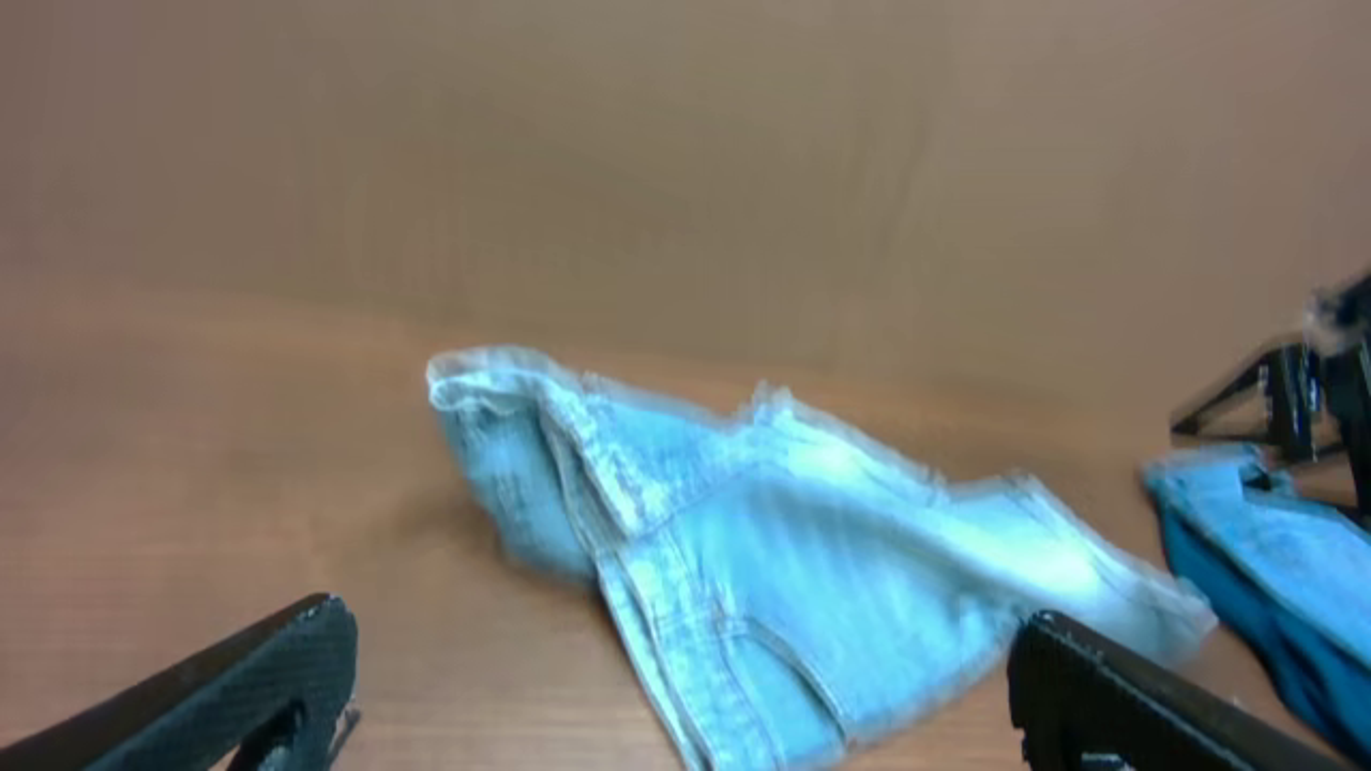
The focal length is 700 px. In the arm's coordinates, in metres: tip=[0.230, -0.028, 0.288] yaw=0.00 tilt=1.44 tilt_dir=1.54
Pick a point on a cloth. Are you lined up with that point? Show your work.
Cloth: at (821, 581)
Where the gripper would land if lowered vertically: below the picture
Error right in the picture ~ 0.185 m
Error up in the picture ~ 0.286 m
Picture right, in the arm's axes = (cos(yaw), sin(yaw)) = (cos(0.00), sin(0.00)) = (1.000, 0.000)
Picture up, in the arm's axes = (-sin(yaw), cos(yaw)) = (0.000, 1.000)
Move = error right * picture right + error up * picture up = 0.185 * (1.000, 0.000) + 0.286 * (0.000, 1.000) = (0.185, 0.286) m
Target = tip + move = (0.230, -0.028) + (0.185, 0.286) = (0.415, 0.258) m
Length of the move = sqrt(0.185**2 + 0.286**2) = 0.341 m
Lined up (within 0.02 m)? 0.341 >= 0.02, so no
